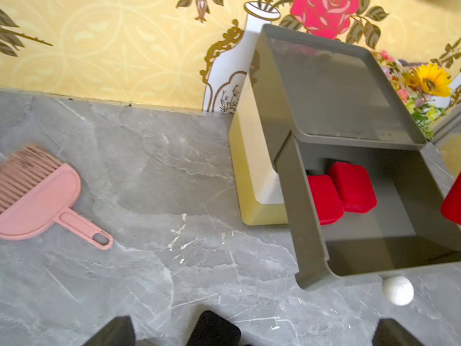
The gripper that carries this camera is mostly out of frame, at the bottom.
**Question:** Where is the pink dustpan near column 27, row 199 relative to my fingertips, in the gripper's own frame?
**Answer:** 11.9 inches left / 3.2 inches down / 9.5 inches forward

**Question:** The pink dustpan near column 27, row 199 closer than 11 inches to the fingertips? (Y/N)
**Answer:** N

